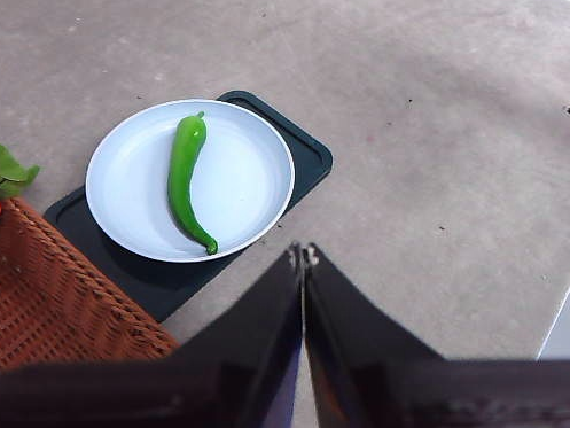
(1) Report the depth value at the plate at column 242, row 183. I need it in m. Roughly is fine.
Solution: ~0.54m
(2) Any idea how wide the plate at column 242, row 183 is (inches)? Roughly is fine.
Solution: ~8in
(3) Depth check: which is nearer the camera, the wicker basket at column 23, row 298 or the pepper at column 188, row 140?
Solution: The wicker basket
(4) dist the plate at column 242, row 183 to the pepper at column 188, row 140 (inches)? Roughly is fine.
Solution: ~3in
